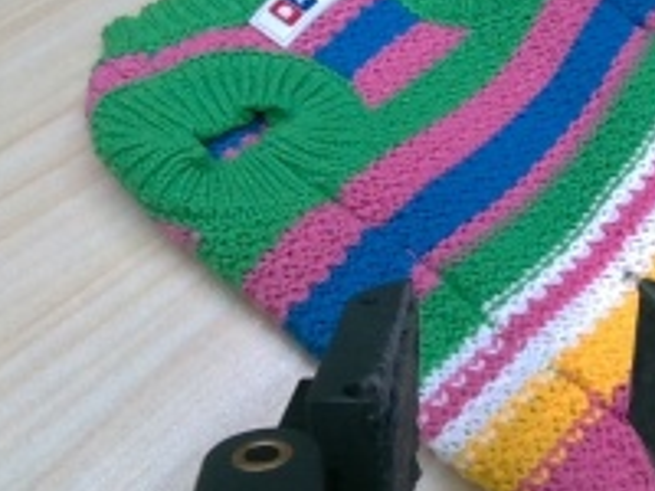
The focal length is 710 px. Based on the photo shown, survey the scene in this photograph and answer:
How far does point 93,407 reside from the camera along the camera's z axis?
0.162m

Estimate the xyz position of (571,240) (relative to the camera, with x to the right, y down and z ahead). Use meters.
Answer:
(0.060, -0.001, 0.169)

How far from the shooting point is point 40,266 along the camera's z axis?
7.23 inches

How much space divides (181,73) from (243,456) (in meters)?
0.151

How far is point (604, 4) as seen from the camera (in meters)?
0.202

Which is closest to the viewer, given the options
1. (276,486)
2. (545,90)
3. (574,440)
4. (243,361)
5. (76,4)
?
(276,486)

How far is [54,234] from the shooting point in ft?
0.619

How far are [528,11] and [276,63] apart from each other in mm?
74

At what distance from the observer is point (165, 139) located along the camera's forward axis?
0.187 metres

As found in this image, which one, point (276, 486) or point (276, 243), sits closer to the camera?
point (276, 486)

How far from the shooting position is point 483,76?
0.202 metres

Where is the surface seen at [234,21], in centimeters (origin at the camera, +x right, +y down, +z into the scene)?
(-2.5, -6.4, 21.7)

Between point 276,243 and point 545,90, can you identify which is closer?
point 276,243

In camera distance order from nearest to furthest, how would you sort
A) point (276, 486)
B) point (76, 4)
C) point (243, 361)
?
point (276, 486) → point (243, 361) → point (76, 4)

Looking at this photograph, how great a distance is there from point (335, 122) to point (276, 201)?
30 millimetres

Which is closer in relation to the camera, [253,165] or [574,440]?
[574,440]

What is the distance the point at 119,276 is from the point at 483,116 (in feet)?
0.331

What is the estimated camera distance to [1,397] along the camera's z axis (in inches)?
6.51

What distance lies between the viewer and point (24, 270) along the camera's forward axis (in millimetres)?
184

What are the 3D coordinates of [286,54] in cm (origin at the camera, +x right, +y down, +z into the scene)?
(-1.0, -5.4, 21.1)

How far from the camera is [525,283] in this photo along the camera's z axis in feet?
0.527

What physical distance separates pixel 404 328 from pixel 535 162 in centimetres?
10.6

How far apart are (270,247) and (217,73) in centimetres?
6.3
